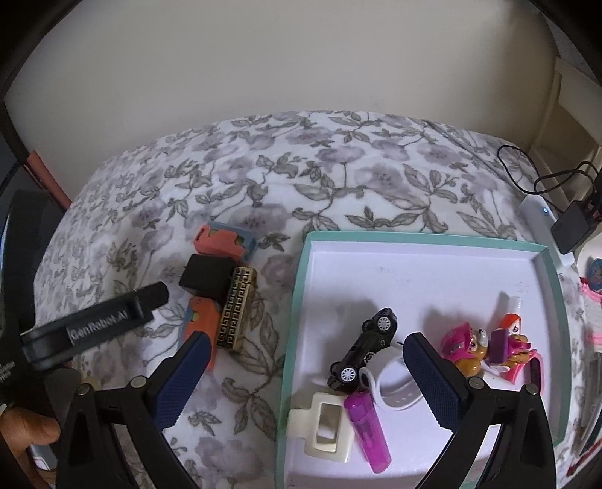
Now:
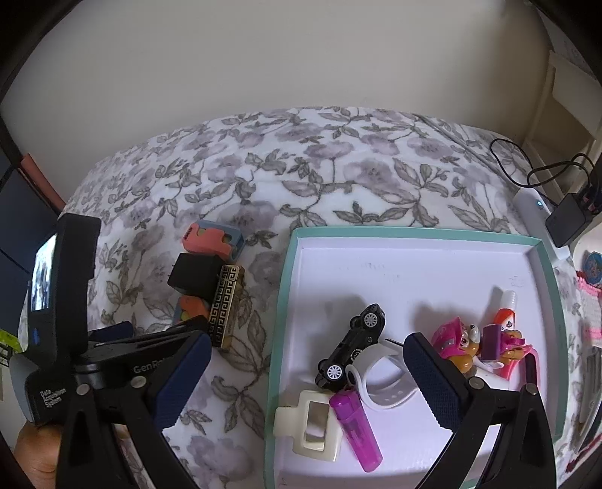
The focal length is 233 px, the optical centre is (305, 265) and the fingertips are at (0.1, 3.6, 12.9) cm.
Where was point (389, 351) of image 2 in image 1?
[402, 354]
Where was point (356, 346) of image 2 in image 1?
[370, 349]
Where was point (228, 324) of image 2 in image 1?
[240, 325]
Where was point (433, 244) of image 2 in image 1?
[442, 250]
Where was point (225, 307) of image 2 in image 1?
[238, 309]
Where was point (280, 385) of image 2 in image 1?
[293, 387]
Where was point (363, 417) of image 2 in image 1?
[375, 419]
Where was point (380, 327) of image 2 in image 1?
[393, 331]
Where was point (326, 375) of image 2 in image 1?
[339, 378]
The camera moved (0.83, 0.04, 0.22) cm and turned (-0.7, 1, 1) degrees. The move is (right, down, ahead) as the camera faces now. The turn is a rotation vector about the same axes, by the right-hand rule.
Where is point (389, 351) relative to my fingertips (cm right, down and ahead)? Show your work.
In image 1: (402, 354)
Lens distortion: too large to triangulate
Depth by eye ≈ 13.2 cm
Right of the camera ≈ 5.3 cm
Down from the camera ≈ 5.4 cm
From the fingertips = (right, down, depth) − fingertips = (5.3, 5.4, 13.2) − (0.1, 3.6, 12.9) = (5.2, 1.8, 0.3) cm
Between the fingers? no
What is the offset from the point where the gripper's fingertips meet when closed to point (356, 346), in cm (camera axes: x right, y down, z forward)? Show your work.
In image 1: (370, 349)
Lens distortion: too large to triangulate
Depth by eye ≈ 15.0 cm
Right of the camera ≈ 3.5 cm
Down from the camera ≈ 5.6 cm
From the fingertips = (right, down, depth) − fingertips = (3.5, 5.6, 15.0) − (0.1, 3.6, 12.9) = (3.4, 2.0, 2.1) cm
Between the fingers? no
